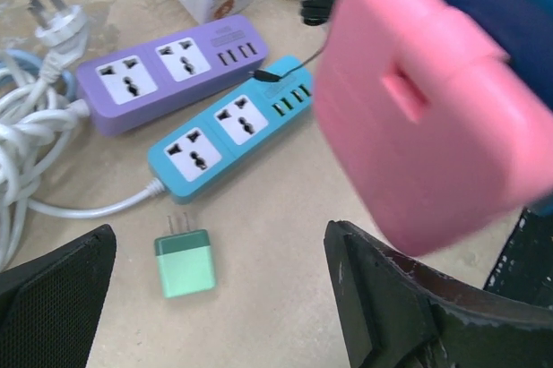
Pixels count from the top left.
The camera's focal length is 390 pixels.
Should the purple power strip at (152, 78) be slid right or left to be centred horizontally, assuming the camera doesn't move?
right

Is the blue power strip at (226, 132) too wide to fit between gripper fingers opened all the way to 0.03 meters?
yes

Assess: is the purple power strip at (152, 78) narrow enough for a finger spread of 0.1 meters?
yes

